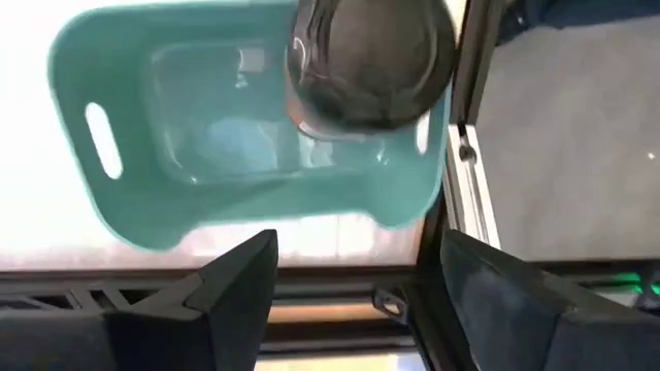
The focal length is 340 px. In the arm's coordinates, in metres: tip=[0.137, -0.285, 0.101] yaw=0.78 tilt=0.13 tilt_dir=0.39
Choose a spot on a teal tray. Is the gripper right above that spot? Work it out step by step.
Teal tray: at (134, 155)
Spot straight below the gripper: (327, 151)
Error right in the image ~ -0.103 m
Error up in the image ~ 0.010 m
Image right, in the arm's axes = (cos(yaw), sin(yaw)) = (cos(0.78), sin(0.78)) = (0.711, 0.703)
Image up, in the arm's axes = (-sin(yaw), cos(yaw)) = (-0.703, 0.711)
Move = error right * image right + error up * image up = -0.103 * (0.711, 0.703) + 0.010 * (-0.703, 0.711) = (-0.080, -0.065) m
Target = tip + move = (0.137, -0.285) + (-0.080, -0.065) = (0.057, -0.350) m
Distance to move = sqrt((-0.080)**2 + (-0.065)**2) = 0.103 m
Lined up (within 0.02 m)? 0.103 >= 0.02, so no
